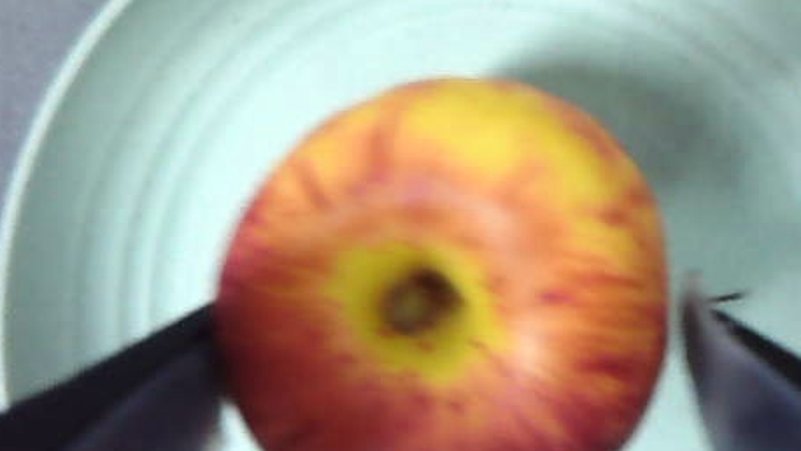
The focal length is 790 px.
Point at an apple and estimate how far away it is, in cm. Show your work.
Location: (440, 306)
Edge pixels: (218, 341), (665, 272)
Apparent span = √((665 - 218)² + (341 - 272)²) = 452 px
Actual span ≈ 6.4 cm
Distance from the camera = focal length × actual span / apparent span = 790 × 6.4 / 452 = 11.2 cm
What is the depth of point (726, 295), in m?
0.165
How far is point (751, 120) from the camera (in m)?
0.163
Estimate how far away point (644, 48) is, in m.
0.166
